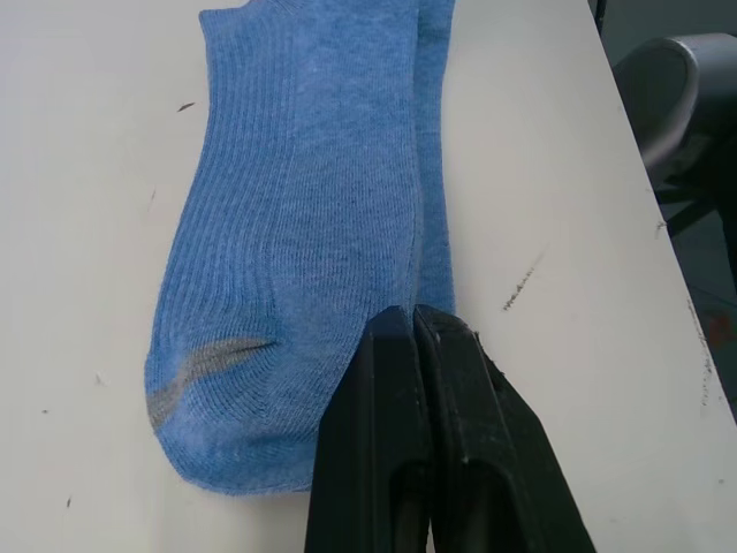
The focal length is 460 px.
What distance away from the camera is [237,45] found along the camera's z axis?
0.18 meters

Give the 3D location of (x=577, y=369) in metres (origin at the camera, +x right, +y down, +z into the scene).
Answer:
(0.053, 0.024, 0.114)

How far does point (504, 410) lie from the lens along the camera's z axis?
0.07 metres

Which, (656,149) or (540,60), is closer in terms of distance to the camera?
(540,60)

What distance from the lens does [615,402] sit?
109mm

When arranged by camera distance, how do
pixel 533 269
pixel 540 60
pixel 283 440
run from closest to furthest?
pixel 283 440, pixel 533 269, pixel 540 60

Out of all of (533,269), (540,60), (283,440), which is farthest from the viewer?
(540,60)

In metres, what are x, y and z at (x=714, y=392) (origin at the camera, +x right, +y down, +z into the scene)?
(0.082, 0.028, 0.106)

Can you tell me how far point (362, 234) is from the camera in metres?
0.12

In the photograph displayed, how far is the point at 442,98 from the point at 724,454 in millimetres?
131

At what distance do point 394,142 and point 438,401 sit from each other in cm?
9.5

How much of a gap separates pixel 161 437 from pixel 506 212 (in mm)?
110

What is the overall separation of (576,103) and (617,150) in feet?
0.08

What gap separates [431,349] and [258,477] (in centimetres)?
5.0

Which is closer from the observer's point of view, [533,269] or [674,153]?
[533,269]

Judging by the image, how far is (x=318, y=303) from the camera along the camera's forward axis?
11.2 cm

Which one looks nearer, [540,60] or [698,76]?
[540,60]

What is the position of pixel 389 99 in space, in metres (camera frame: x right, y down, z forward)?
(0.007, -0.058, 0.150)

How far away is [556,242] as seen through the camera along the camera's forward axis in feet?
0.43

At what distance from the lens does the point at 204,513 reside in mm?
109

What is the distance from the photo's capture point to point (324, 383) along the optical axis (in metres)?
0.10

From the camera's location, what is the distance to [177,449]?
0.10 metres

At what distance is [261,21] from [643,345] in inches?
6.93
